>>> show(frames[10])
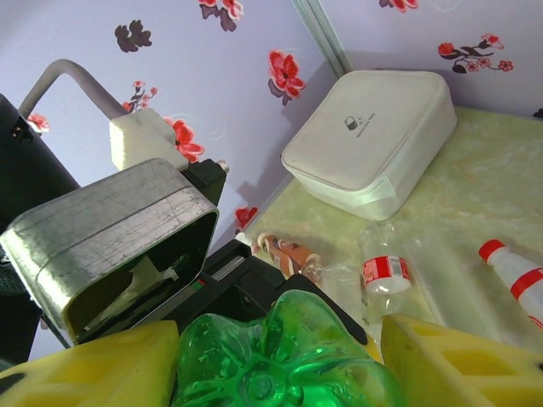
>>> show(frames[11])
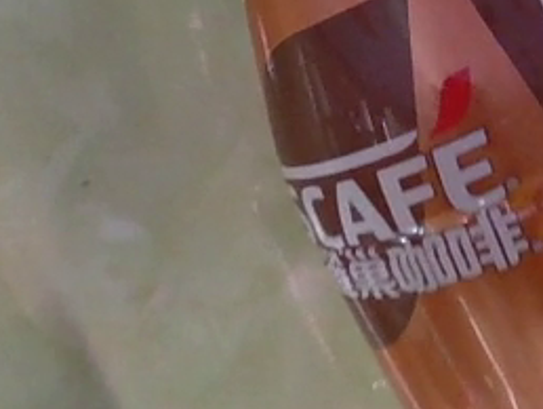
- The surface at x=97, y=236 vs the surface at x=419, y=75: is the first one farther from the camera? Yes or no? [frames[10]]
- No.
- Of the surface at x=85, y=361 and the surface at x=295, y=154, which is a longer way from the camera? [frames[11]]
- The surface at x=85, y=361.
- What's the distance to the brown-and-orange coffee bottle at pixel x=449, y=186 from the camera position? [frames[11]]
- Roughly 102 millimetres.
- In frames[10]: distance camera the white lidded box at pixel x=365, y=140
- Roughly 547 millimetres.
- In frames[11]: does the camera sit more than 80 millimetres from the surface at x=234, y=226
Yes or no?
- Yes.
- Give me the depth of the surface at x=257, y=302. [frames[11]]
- Roughly 154 millimetres.
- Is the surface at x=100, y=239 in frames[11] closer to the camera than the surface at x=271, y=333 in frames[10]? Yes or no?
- No.
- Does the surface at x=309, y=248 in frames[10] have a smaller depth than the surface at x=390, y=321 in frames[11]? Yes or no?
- No.
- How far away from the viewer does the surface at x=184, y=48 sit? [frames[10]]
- Roughly 589 millimetres.
